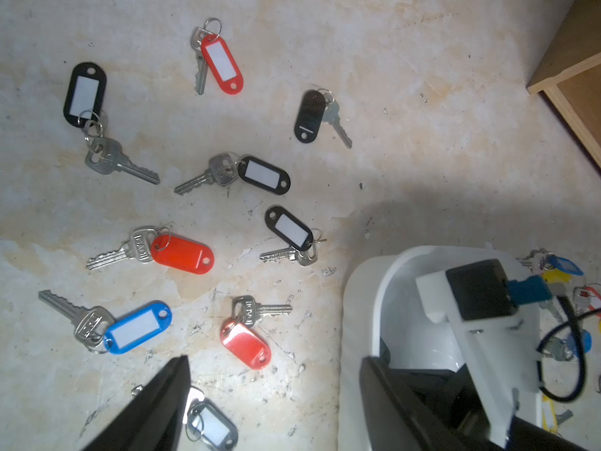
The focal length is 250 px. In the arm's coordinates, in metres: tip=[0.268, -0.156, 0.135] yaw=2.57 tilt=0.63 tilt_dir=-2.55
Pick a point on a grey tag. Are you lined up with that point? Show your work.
Grey tag: pixel (211, 427)
Where the gripper would land if lowered straight down: (243, 305)
Gap right in the picture ≈ -0.024 m
Gap up in the picture ≈ -0.087 m
Picture right, in the arm's axes = (cos(yaw), sin(yaw)) = (cos(2.57), sin(2.57)) = (-0.841, 0.541)
Picture up, in the arm's axes = (-sin(yaw), cos(yaw)) = (-0.541, -0.841)
Move = gap right · picture right + gap up · picture up = -0.024 · (-0.841, 0.541) + (-0.087) · (-0.541, -0.841) = (0.067, 0.060) m
Target = tip + move = (0.268, -0.156) + (0.067, 0.060) = (0.335, -0.096) m
Distance to move = √(0.067² + 0.060²) = 0.090 m
Lined up (within 0.02 m)? 0.090 ≥ 0.02, so no
